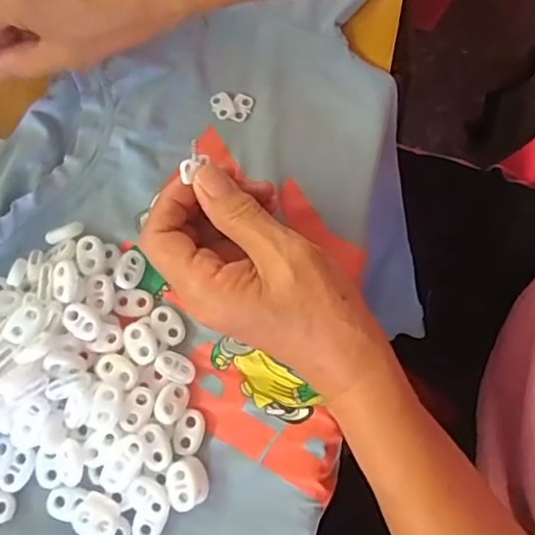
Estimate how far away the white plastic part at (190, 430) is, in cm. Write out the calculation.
Edges: (194, 409), (183, 456)
True size ≈ 2.5 cm
Size in pixels = √((194 - 183)² + (456 - 409)²) = 48 px
Focal length ≈ 590 px
Depth = focal length · true size / size in pixels = 590 · 2.5 / 48 = 30.7 cm
